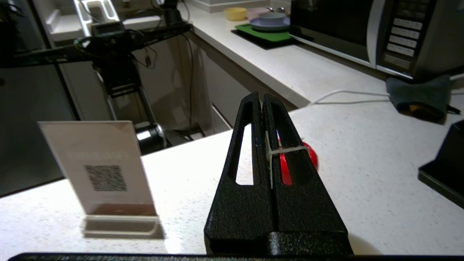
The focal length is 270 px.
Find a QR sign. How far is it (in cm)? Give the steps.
Location: (105, 175)
Opposite edges: (88, 178), (123, 178)
Span in the image = 123 - 88 = 35 px
True span ≈ 4.4 cm
Distance = focal length × true span / span in the image = 270 × 4.4 / 35 = 33.9 cm
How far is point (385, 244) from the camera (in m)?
0.311
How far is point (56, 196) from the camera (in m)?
0.397
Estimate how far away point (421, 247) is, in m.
0.309
